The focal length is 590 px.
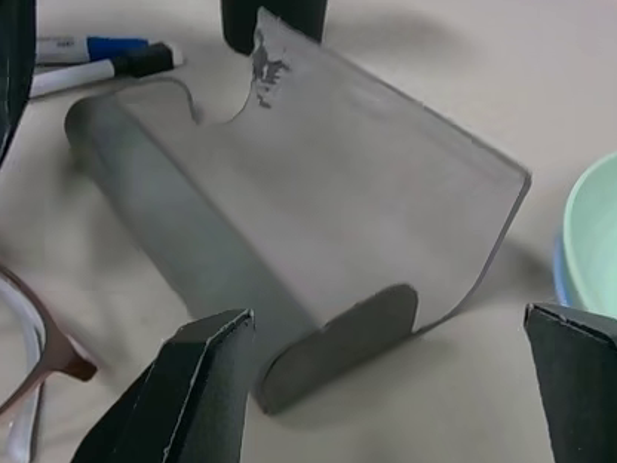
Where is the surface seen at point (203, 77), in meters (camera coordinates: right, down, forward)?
(-0.055, -0.080, 0.313)

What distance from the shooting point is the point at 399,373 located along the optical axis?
0.174 metres

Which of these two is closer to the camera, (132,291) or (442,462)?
(442,462)

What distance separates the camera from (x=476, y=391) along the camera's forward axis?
17.2cm

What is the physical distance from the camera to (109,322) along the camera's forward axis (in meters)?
0.184

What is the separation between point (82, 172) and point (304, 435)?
0.487 ft

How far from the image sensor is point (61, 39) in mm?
312

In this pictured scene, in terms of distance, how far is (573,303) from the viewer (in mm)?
161

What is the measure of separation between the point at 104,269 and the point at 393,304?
0.102 metres

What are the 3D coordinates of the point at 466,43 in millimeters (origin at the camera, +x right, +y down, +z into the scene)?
(100, -118, 373)

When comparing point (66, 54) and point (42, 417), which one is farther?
point (66, 54)

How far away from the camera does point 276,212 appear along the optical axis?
8.91 inches

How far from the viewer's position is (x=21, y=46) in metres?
0.191

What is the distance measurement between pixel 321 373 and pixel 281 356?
0.022 m

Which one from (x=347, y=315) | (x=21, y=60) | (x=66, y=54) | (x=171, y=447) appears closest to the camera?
(x=171, y=447)

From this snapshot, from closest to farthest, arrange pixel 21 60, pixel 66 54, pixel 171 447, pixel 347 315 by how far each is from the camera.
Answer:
pixel 171 447
pixel 347 315
pixel 21 60
pixel 66 54

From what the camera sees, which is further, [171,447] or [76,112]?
[76,112]

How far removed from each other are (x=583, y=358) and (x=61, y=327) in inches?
6.06

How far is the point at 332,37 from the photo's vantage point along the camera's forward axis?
36.2cm

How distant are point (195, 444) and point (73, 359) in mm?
116

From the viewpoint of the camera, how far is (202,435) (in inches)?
2.78

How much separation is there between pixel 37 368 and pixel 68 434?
0.023m

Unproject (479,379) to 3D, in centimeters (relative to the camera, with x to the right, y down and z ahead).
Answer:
(5.2, 4.5, 17.6)
